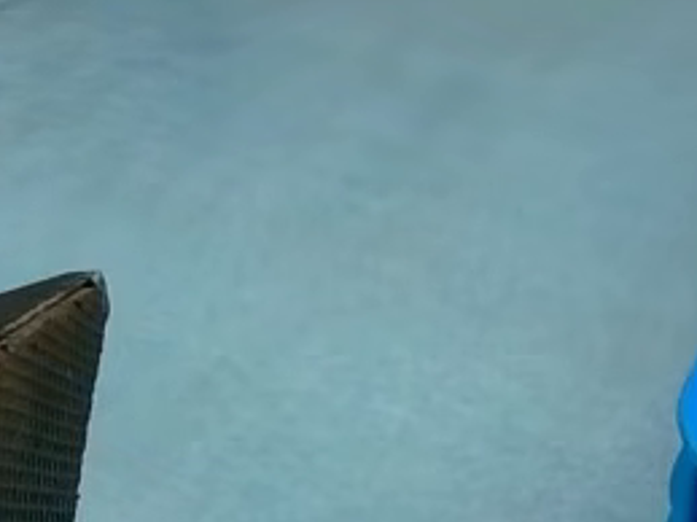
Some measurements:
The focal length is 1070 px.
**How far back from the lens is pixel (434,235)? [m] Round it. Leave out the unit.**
0.34

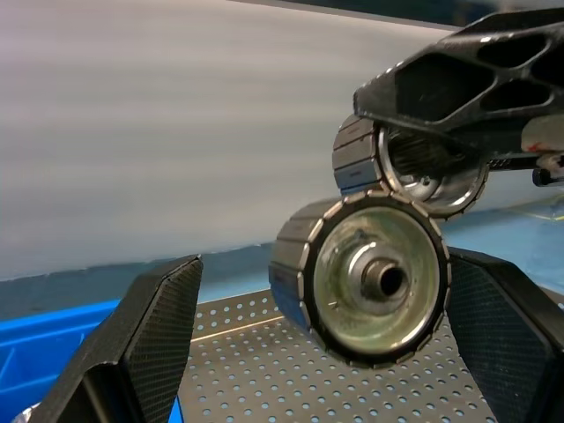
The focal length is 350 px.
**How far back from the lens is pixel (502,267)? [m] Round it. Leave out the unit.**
0.08

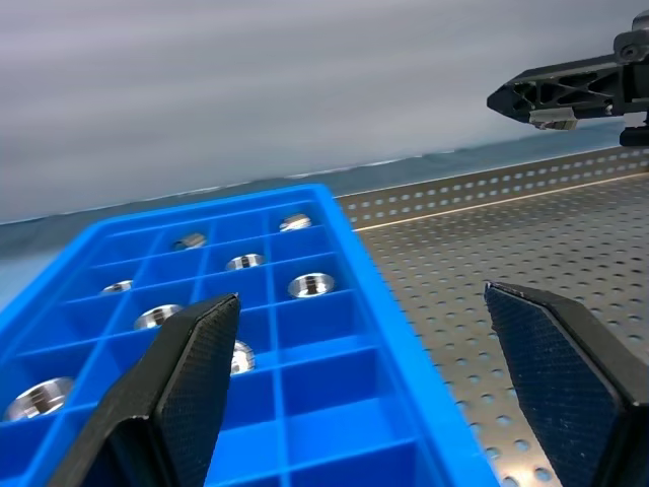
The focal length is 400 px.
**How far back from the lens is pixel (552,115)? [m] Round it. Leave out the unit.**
0.25

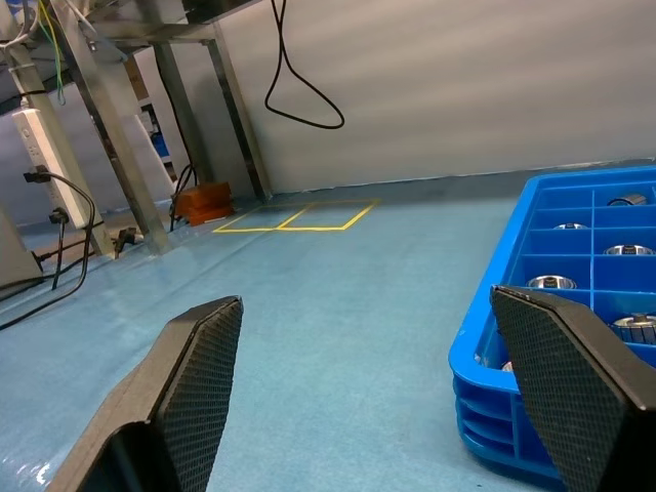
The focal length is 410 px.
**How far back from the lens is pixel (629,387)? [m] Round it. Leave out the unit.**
0.06

